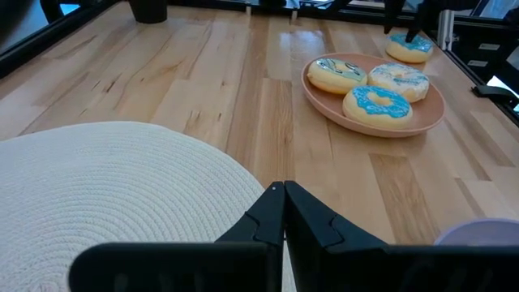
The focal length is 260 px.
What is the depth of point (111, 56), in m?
0.425
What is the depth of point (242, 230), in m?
0.065
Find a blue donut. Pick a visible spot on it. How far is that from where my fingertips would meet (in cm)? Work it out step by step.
Where the fingertips would meet: pixel (285, 195), depth ≈ 11.0 cm
Blue donut: pixel (409, 47), depth ≈ 45.7 cm
Forward = object depth − fingertip depth = 45.7 − 11.0 = 34.7 cm
Right of the fingertips ≈ 24.9 cm
Down from the fingertips ≈ -19.7 cm
Total distance = √(forward² + right² + down²) = √(34.7² + 24.9² + (-19.7)²) = 47.0 cm
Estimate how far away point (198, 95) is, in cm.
36.3
